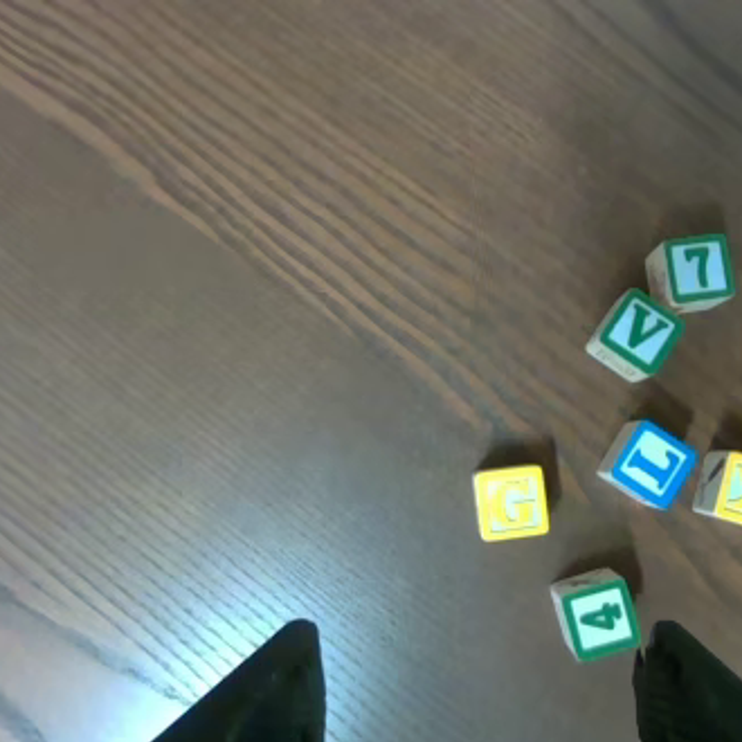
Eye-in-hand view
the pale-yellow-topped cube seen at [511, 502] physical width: 32 millimeters
